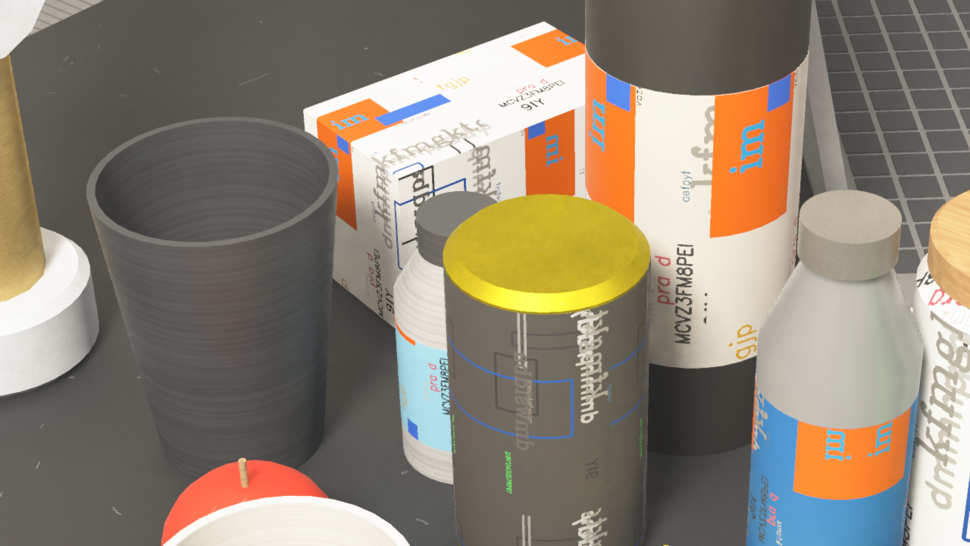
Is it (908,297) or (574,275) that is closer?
(574,275)

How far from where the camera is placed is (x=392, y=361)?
80.9cm

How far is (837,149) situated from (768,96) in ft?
0.314

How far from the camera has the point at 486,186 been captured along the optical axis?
809mm

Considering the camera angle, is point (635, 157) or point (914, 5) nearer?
point (635, 157)

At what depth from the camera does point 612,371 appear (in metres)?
0.648

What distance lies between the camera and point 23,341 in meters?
0.782

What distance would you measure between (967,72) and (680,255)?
1.034ft

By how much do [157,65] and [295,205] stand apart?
0.298 m

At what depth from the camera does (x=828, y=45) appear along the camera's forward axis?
99.1 centimetres

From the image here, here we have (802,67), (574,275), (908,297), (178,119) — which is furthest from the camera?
(178,119)

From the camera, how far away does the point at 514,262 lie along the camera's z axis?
2.111 feet

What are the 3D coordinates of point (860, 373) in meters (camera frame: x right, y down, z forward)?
(0.112, 0.030, 0.615)

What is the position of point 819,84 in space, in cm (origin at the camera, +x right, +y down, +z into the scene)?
(12.2, -6.9, 75.1)

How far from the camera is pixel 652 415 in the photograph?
749 mm

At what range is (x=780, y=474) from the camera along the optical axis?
64.4 centimetres

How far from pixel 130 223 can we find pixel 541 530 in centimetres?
18.8
